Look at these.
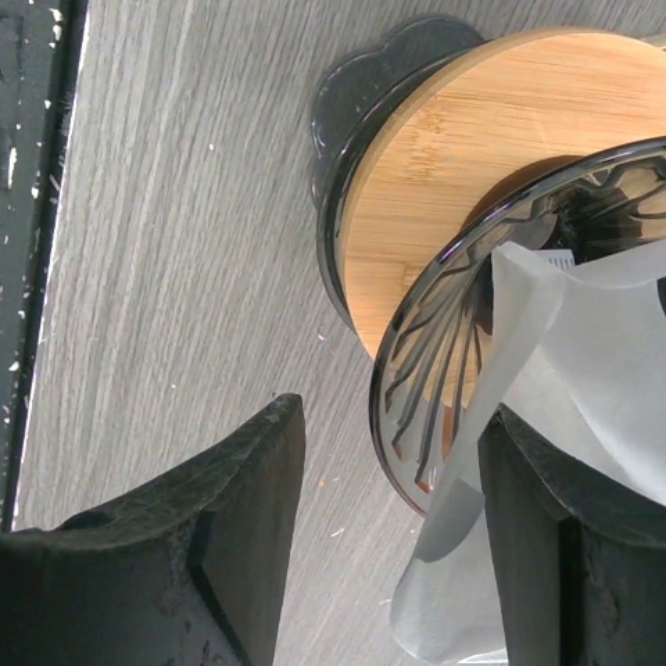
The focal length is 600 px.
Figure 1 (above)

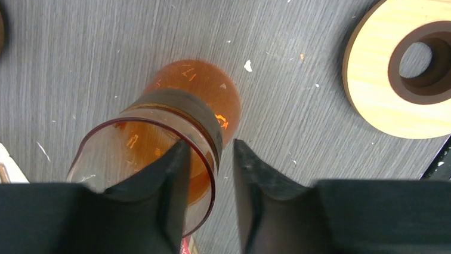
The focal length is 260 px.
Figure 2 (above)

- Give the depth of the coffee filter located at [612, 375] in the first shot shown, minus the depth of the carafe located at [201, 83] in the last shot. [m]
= -0.086
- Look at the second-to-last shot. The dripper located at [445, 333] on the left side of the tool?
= No.
